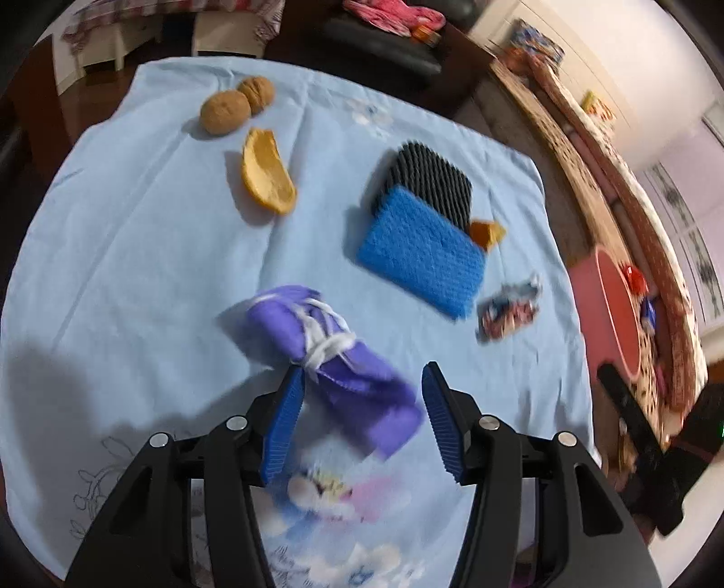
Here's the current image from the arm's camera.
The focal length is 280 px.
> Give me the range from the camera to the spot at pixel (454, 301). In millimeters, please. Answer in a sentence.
The camera is separated from the spot at pixel (454, 301) by 181 millimeters.
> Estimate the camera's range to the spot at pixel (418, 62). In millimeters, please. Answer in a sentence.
The spot at pixel (418, 62) has a depth from the camera of 827 millimeters.
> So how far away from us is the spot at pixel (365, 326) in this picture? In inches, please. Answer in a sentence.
Measured from the camera, the spot at pixel (365, 326) is 6.2 inches away.
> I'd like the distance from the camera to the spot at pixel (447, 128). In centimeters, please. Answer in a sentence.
The spot at pixel (447, 128) is at a depth of 26.3 centimeters.
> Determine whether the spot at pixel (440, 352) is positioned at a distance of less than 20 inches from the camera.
yes
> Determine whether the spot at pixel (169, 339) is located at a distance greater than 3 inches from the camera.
yes
